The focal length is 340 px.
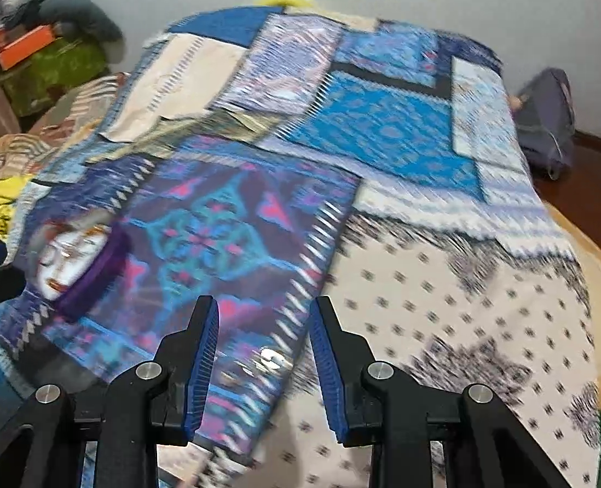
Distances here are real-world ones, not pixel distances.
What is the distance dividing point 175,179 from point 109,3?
162.4 cm

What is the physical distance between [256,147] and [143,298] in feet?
0.649

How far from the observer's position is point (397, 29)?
583 mm

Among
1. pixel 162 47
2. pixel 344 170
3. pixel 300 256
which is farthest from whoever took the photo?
pixel 162 47

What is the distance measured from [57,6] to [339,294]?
170.2 cm

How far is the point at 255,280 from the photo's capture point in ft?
0.802

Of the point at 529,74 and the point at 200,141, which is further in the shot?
the point at 529,74

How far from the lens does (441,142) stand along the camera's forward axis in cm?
45.1

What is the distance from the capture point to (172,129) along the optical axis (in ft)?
1.588

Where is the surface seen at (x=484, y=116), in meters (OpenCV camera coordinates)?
(0.322, -0.209, 0.488)

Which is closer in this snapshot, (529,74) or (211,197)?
(211,197)

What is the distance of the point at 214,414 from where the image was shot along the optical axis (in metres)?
0.195

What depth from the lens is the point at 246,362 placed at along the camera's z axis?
0.727 feet

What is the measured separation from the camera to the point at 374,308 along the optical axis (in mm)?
234

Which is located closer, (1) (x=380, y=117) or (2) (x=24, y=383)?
(2) (x=24, y=383)

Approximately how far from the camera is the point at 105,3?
3.795 feet

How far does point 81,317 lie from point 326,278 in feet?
0.657

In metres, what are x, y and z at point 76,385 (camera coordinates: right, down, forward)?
(-0.159, 0.107, 0.191)

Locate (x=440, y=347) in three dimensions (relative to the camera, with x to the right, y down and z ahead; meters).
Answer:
(0.100, 0.073, 0.216)

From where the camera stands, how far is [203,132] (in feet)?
1.211

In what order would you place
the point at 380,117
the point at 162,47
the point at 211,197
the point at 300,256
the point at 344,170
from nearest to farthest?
the point at 300,256
the point at 211,197
the point at 344,170
the point at 380,117
the point at 162,47

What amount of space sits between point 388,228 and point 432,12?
1.263 meters

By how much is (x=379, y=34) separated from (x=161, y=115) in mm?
455
